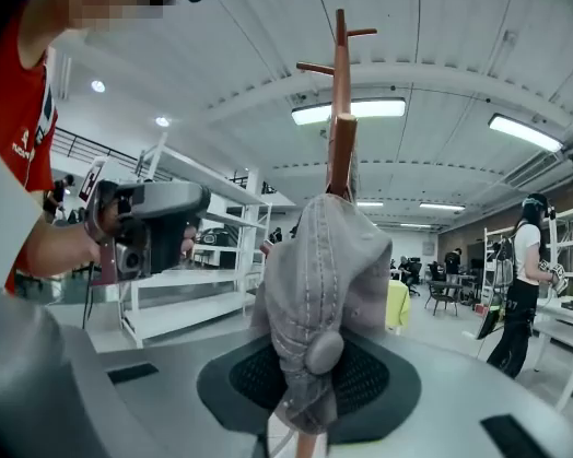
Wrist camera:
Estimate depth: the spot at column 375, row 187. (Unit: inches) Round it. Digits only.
141
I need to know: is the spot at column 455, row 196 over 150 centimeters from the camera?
Yes
